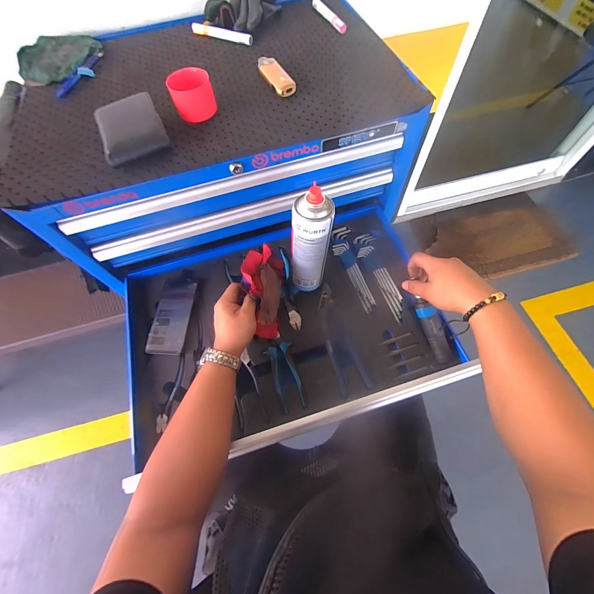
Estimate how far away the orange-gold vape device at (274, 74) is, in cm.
49.2
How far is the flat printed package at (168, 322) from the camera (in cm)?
57.5
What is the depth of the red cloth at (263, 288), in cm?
51.2
